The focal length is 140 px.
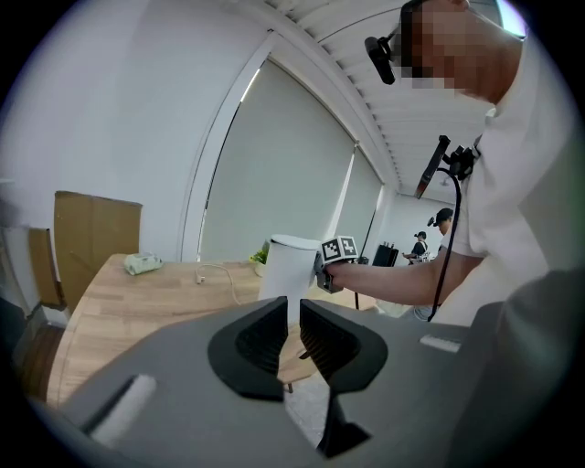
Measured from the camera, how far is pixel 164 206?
1.994 feet

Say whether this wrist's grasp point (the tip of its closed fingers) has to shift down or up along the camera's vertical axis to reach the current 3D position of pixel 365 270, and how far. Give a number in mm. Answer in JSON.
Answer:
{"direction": "down", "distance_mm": 44}

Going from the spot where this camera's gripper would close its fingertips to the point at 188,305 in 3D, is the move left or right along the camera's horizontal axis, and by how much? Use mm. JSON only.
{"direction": "left", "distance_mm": 381}

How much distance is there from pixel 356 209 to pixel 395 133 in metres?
1.51

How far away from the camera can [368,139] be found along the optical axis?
1827mm

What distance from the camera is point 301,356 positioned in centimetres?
33.2

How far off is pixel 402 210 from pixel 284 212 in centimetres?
370.9

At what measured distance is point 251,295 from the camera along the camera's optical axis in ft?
1.92

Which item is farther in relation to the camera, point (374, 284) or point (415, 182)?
point (415, 182)

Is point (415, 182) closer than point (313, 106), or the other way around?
point (313, 106)

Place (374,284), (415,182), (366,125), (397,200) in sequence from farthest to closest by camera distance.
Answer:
(397,200) > (415,182) > (366,125) > (374,284)

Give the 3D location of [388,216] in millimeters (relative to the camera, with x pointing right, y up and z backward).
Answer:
(2661, 436, -3348)

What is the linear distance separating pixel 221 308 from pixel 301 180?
4.368ft

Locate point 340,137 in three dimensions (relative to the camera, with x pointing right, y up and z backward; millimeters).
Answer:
(665, 1311, -1639)

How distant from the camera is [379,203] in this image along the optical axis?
10.306ft

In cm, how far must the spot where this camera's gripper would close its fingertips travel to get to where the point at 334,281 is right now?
29.2

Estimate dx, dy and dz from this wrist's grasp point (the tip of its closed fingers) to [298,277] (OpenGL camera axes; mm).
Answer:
(7, -61, -227)

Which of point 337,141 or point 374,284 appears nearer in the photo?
point 374,284

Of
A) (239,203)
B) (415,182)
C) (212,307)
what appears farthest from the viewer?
(415,182)

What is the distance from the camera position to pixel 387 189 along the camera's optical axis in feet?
10.06

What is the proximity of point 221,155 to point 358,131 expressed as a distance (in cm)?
195.4

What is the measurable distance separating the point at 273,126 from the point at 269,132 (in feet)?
0.25

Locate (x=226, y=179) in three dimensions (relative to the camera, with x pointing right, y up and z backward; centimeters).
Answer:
(-50.0, 39.6, -94.8)

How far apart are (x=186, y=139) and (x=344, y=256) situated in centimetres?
96.9

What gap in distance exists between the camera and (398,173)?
9.110 feet

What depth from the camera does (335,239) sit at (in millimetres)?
358

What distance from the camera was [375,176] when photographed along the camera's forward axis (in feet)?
8.73
